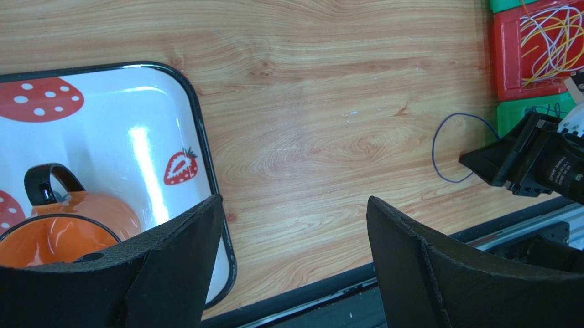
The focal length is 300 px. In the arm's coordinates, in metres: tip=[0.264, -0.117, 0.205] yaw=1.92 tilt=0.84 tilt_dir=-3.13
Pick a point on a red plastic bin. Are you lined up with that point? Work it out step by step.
Red plastic bin: pixel (509, 64)
Going straight down, the gripper lands at: (235, 167)
Offset right in the picture ~ 0.374 m
Offset up in the picture ~ 0.139 m
Picture right, in the arm's axes = (cos(yaw), sin(yaw)) = (cos(1.92), sin(1.92)) = (-0.342, 0.940)
Picture up, in the arm's axes = (-sin(yaw), cos(yaw)) = (-0.940, -0.342)
Move = offset right * picture right + offset up * picture up = 0.374 * (-0.342, 0.940) + 0.139 * (-0.940, -0.342) = (-0.259, 0.304) m
Target = tip + move = (0.264, -0.117) + (-0.259, 0.304) = (0.005, 0.187) m
Distance to move = sqrt((-0.259)**2 + 0.304**2) = 0.399 m
Lined up (within 0.02 m)? 0.399 >= 0.02, so no
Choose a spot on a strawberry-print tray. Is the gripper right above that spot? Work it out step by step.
Strawberry-print tray: pixel (104, 120)
Going straight down, the gripper lands at: (235, 167)
Offset right in the picture ~ -0.126 m
Offset up in the picture ~ 0.048 m
Picture right, in the arm's axes = (cos(yaw), sin(yaw)) = (cos(1.92), sin(1.92)) = (-0.342, 0.940)
Picture up, in the arm's axes = (-sin(yaw), cos(yaw)) = (-0.940, -0.342)
Move = offset right * picture right + offset up * picture up = -0.126 * (-0.342, 0.940) + 0.048 * (-0.940, -0.342) = (-0.002, -0.135) m
Target = tip + move = (0.264, -0.117) + (-0.002, -0.135) = (0.262, -0.252) m
Distance to move = sqrt((-0.002)**2 + (-0.135)**2) = 0.135 m
Lined up (within 0.02 m)? 0.135 >= 0.02, so no
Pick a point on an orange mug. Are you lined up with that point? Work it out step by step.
Orange mug: pixel (31, 242)
Going straight down, the gripper lands at: (235, 167)
Offset right in the picture ~ -0.160 m
Offset up in the picture ~ -0.044 m
Picture right, in the arm's axes = (cos(yaw), sin(yaw)) = (cos(1.92), sin(1.92)) = (-0.342, 0.940)
Picture up, in the arm's axes = (-sin(yaw), cos(yaw)) = (-0.940, -0.342)
Move = offset right * picture right + offset up * picture up = -0.160 * (-0.342, 0.940) + (-0.044) * (-0.940, -0.342) = (0.096, -0.135) m
Target = tip + move = (0.264, -0.117) + (0.096, -0.135) = (0.360, -0.252) m
Distance to move = sqrt(0.096**2 + (-0.135)**2) = 0.166 m
Lined up (within 0.02 m)? 0.166 >= 0.02, so no
